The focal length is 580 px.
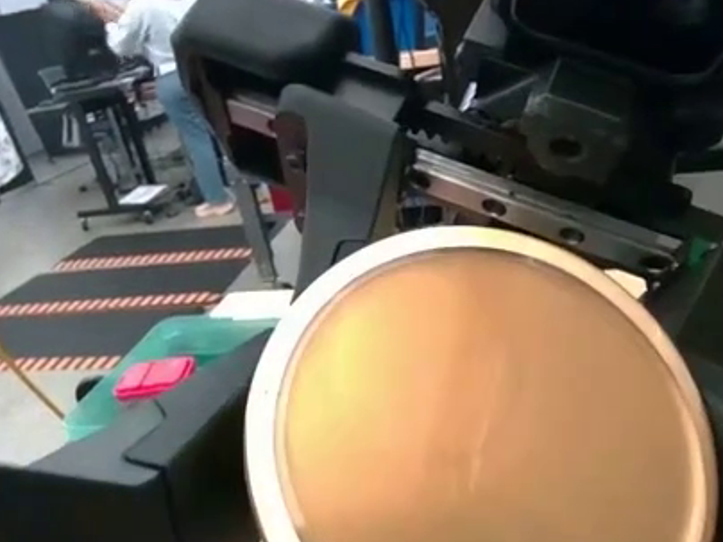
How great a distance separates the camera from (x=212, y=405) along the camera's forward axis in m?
0.077

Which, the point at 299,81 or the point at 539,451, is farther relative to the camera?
the point at 299,81

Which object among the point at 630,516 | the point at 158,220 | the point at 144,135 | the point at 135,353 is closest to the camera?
the point at 630,516

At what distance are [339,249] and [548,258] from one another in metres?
0.050

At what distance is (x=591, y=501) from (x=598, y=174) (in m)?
0.076

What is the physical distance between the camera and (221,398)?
0.260ft

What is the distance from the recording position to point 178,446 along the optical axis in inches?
2.67

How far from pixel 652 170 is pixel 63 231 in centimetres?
497.3

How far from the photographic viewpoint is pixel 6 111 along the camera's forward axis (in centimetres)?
594.9

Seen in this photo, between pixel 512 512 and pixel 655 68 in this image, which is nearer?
pixel 512 512

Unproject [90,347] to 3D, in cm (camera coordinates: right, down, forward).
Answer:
(-124.1, 35.3, 273.8)

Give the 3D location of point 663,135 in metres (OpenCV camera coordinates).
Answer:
(0.067, -0.030, 0.124)

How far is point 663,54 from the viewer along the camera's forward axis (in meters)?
0.114

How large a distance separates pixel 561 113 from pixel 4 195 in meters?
6.838

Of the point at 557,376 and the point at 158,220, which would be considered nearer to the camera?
the point at 557,376

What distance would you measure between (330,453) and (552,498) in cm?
2.9

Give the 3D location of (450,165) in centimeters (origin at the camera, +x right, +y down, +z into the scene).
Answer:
(2.1, -2.5, 13.4)

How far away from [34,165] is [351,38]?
6978mm

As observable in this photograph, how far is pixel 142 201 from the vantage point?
173.55 inches

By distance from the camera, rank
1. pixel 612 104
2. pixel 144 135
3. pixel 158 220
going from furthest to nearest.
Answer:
pixel 144 135 → pixel 158 220 → pixel 612 104

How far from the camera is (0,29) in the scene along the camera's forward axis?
5676 millimetres

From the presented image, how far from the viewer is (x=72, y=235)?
4374mm

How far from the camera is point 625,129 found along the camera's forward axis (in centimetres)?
11.8
